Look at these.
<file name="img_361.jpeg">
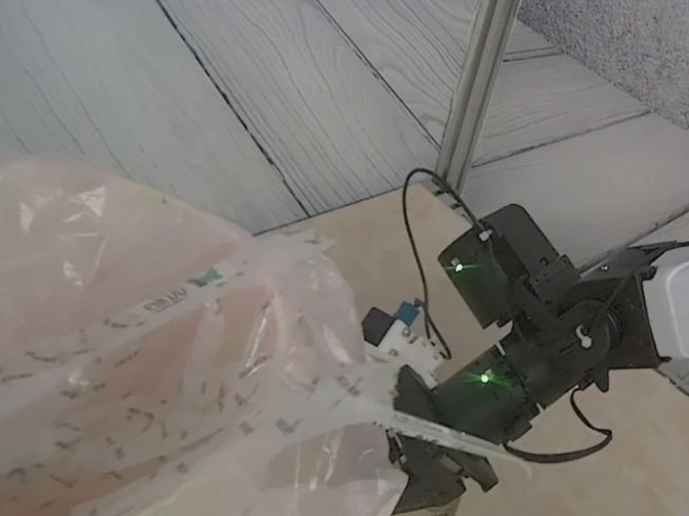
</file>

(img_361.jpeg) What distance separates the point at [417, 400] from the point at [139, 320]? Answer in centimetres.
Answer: 19.9 centimetres
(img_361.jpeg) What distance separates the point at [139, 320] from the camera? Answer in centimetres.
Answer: 33.5 centimetres
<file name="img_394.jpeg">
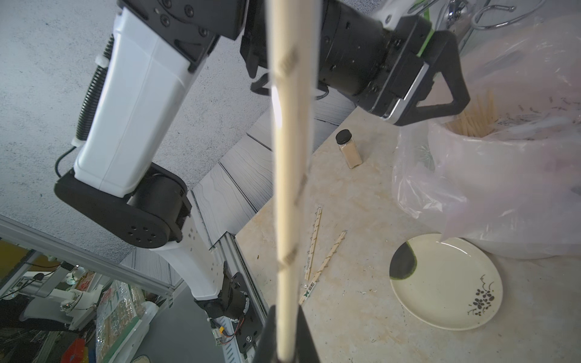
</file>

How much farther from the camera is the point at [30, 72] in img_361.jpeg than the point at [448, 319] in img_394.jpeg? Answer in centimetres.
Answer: 24.4 centimetres
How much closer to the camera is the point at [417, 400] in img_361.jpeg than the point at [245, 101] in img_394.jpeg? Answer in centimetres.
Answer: 15.3 centimetres
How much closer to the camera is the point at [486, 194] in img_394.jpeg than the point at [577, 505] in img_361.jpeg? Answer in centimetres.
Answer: 35.7 centimetres
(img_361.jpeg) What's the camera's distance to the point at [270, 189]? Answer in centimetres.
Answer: 74.5 centimetres
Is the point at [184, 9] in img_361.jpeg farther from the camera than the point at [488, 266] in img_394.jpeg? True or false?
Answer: true
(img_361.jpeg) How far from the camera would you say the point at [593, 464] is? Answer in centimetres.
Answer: 59.9 centimetres
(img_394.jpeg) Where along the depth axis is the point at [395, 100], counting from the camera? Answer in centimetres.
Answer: 16.1 centimetres
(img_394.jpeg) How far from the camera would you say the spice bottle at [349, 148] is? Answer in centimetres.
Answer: 56.6 centimetres
